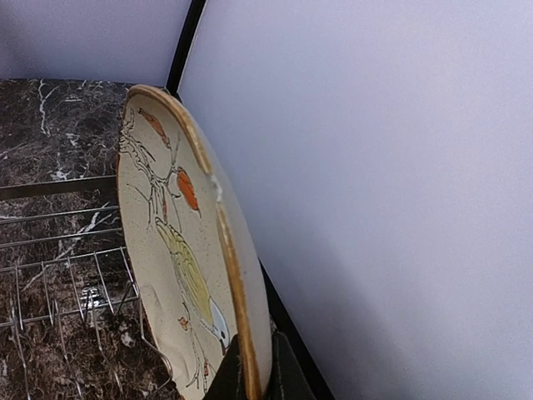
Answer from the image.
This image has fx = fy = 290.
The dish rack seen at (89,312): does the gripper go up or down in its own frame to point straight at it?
Down
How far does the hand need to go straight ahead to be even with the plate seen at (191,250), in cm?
Around 4.8 centimetres
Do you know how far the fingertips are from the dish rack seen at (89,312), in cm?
Around 23.4 centimetres
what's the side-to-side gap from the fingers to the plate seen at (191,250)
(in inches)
1.3 inches to the left
